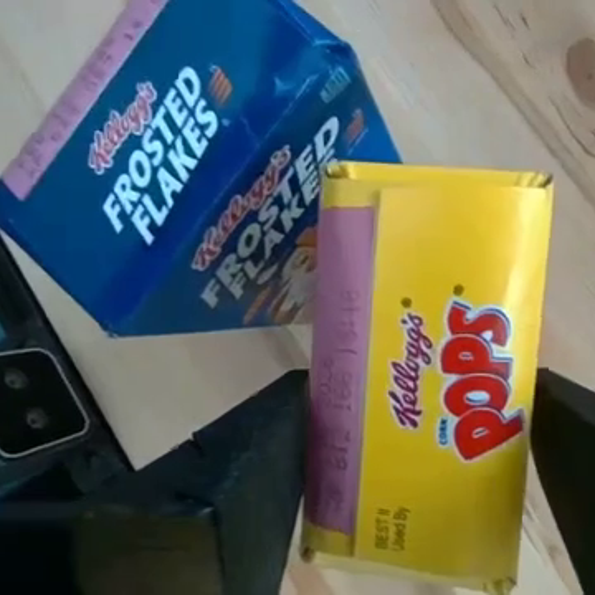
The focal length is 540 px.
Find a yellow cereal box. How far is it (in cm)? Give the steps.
Position in the image: (423, 372)
Opposite edges: (311, 365), (534, 384)
Span in pixels = √((534 - 311)² + (384 - 365)²) = 224 px
Actual span ≈ 3.7 cm
Depth = focal length · actual span / span in pixels = 540 · 3.7 / 224 = 8.9 cm
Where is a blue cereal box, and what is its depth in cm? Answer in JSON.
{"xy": [174, 174], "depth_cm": 9.7}
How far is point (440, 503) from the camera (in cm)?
8.5
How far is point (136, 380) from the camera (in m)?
0.235
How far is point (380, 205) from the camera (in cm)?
8.6
